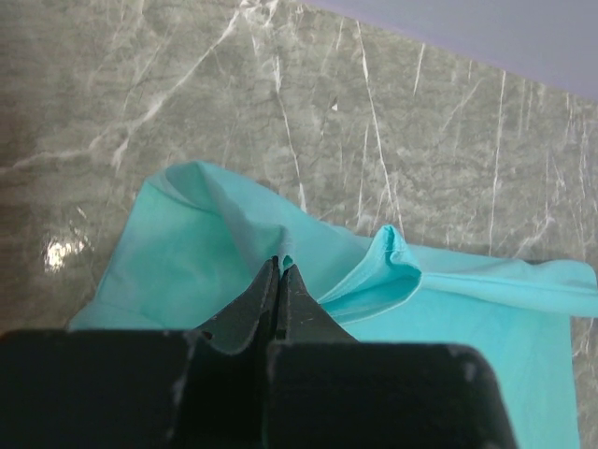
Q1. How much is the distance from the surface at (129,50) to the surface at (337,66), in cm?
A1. around 18.0 cm

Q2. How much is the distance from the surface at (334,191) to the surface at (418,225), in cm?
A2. around 10.6 cm

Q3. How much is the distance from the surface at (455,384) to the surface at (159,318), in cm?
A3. around 23.5 cm

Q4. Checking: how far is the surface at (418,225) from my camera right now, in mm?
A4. around 374 mm

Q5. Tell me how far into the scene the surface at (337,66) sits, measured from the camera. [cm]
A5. around 34.0 cm

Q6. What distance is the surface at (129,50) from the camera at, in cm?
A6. around 25.3 cm

